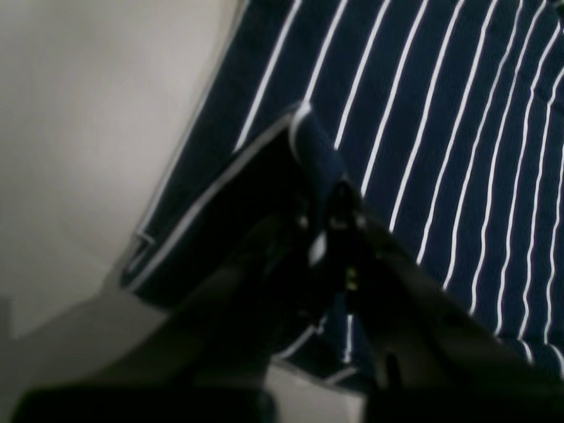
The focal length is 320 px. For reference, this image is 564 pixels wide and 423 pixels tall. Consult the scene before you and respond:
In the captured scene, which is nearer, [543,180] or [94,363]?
[94,363]

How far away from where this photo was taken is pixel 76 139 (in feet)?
0.507

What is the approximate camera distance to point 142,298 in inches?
5.82

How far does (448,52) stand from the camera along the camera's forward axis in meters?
0.216

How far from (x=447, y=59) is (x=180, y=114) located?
0.611ft

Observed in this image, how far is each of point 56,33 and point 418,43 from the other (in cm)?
20.4

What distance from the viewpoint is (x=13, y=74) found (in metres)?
0.153

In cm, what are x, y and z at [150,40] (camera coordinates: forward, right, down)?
(16.8, -6.4, -8.5)

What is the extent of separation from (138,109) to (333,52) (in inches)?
4.50

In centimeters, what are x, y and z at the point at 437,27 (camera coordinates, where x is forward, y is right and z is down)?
(21.3, 11.0, -13.0)

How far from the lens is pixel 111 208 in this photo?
15.4 centimetres

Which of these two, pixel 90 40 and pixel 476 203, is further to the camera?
pixel 476 203

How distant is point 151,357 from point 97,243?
4.34 inches

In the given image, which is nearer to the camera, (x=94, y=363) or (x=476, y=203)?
(x=94, y=363)

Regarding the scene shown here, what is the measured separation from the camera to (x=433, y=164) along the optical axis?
0.696ft

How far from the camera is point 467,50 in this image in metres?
0.221

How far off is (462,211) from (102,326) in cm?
22.4

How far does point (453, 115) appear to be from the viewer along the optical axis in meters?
0.220

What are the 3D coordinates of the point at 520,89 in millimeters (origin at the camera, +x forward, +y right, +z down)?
(247, 204, -104)

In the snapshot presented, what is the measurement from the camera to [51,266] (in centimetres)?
14.6

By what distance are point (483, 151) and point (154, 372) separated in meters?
0.260
